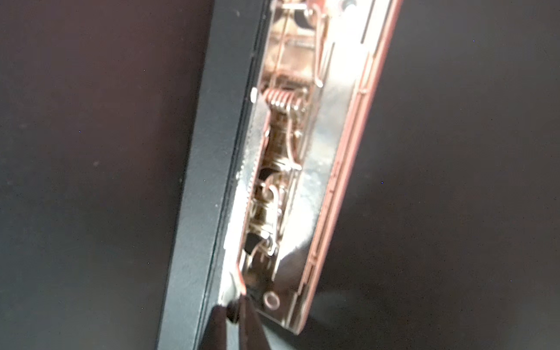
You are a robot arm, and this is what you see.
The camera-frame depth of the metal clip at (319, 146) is 3 inches.
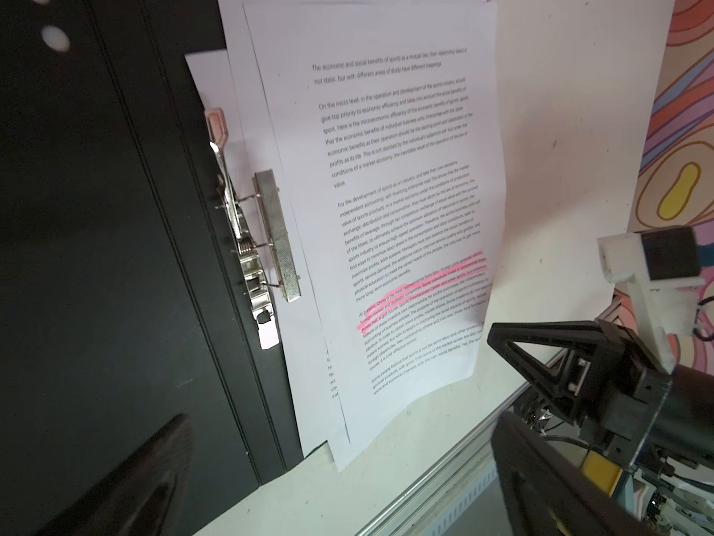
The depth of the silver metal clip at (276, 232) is 6 inches.
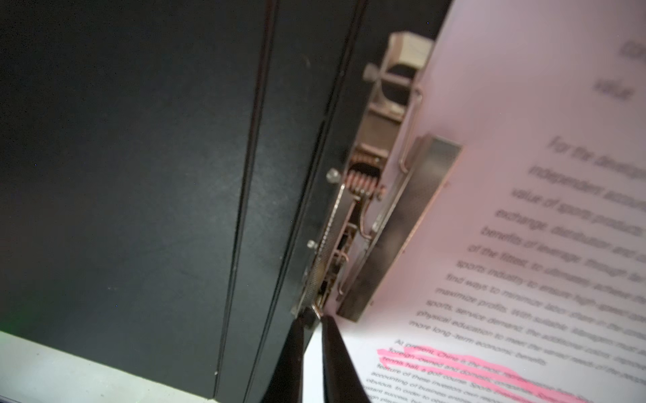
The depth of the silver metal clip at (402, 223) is 3 inches.
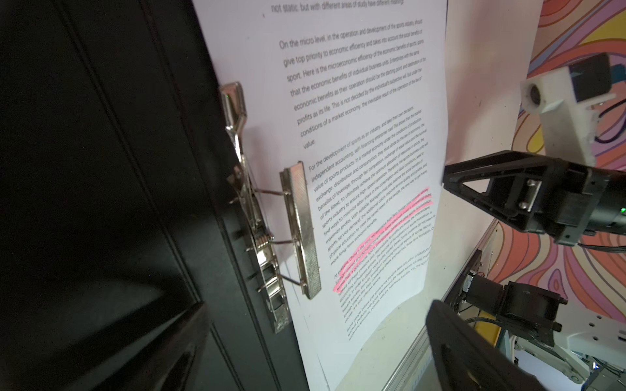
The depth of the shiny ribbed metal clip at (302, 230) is 4 inches.
